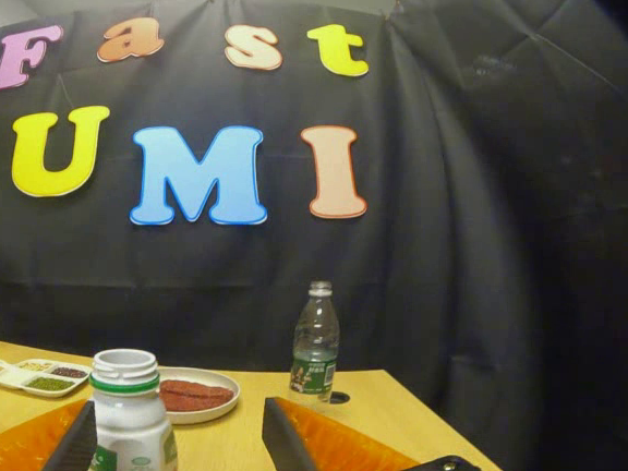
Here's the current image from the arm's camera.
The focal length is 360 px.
Input: Measure how far the uncapped white plastic juice bottle seen at (x=131, y=458) and the white plate seen at (x=198, y=395) are from each other. Measure in millimetres. Number only.
Output: 377
Input: need distance the spot at (x=353, y=437) to the spot at (x=292, y=120)
Measure in millimetres. Number only.
Output: 1034
Input: From the spot at (x=204, y=166), how far is the spot at (x=139, y=171) (millimetres)? Number only.
Output: 184
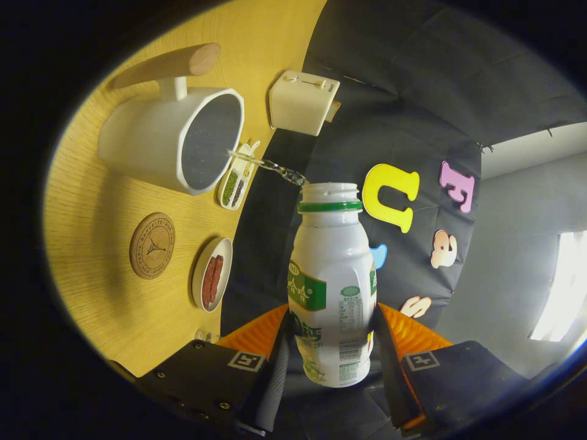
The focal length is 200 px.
Input: Measure how far the white box-like appliance seen at (x=302, y=101) and the spot at (x=205, y=264) are from each other. Measure in millimetres. Number only.
Output: 487
Input: need distance the white bottle seen at (x=329, y=268) to the spot at (x=397, y=186)
Measure in millimetres. Number only.
Output: 993
Input: From the spot at (x=369, y=308), how far is the spot at (x=272, y=117) (millimetres)? Number only.
Output: 621
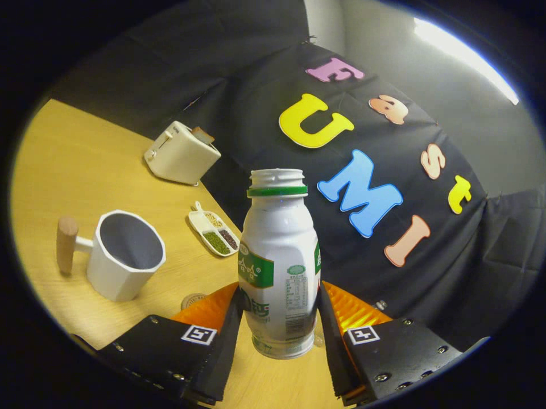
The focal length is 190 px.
Input: Measure how far the white plastic bottle seen at (x=278, y=267) and the cream toaster seen at (x=181, y=153) are from each other. Measure in millimetres. Number only.
Output: 557
Input: need distance the small white divided dish seen at (x=212, y=229) to the spot at (x=282, y=342)
Measure in millimetres. Number only.
Output: 438
Input: From the spot at (x=287, y=211), how far is the spot at (x=222, y=331) (millimetres)? Number only.
Output: 85
